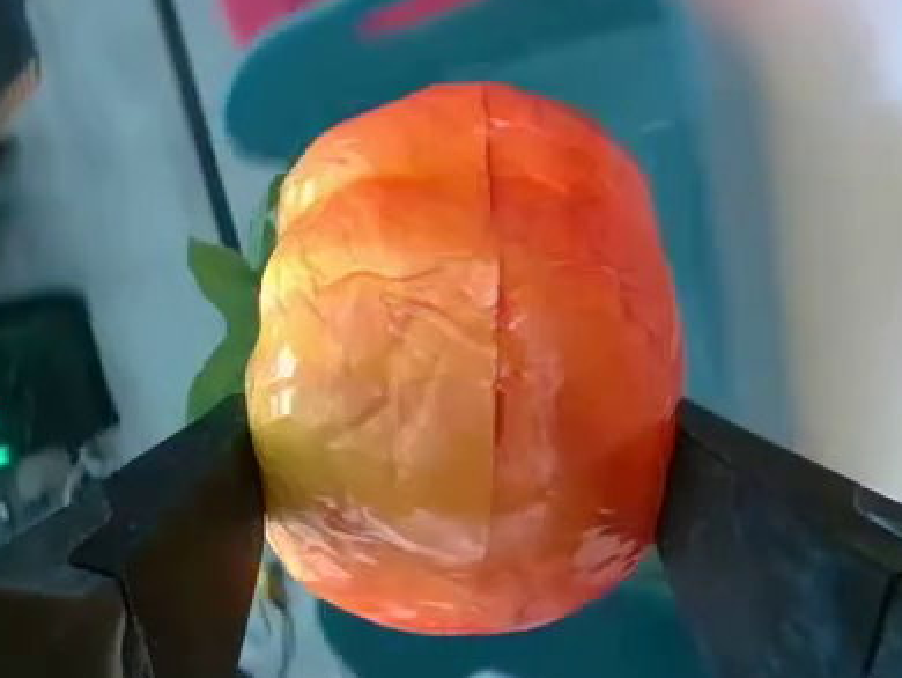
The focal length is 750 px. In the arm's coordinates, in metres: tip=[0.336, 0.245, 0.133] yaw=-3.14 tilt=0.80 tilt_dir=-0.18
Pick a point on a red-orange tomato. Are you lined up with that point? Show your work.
Red-orange tomato: pixel (463, 350)
Where the gripper would land if lowered straight down: (456, 432)
Offset right in the image ≈ 0.015 m
Offset up in the image ≈ 0.019 m
Image right, in the arm's axes = (cos(yaw), sin(yaw)) = (cos(-3.14), sin(-3.14)) = (-1.000, -0.002)
Image up, in the arm's axes = (-sin(yaw), cos(yaw)) = (0.002, -1.000)
Move = offset right * image right + offset up * image up = 0.015 * (-1.000, -0.002) + 0.019 * (0.002, -1.000) = (-0.015, -0.019) m
New position = tip + move = (0.336, 0.245) + (-0.015, -0.019) = (0.321, 0.226) m
Length of the move = sqrt((-0.015)^2 + (-0.019)^2) = 0.024 m
Lined up (within 0.02 m)? 0.024 >= 0.02, so no
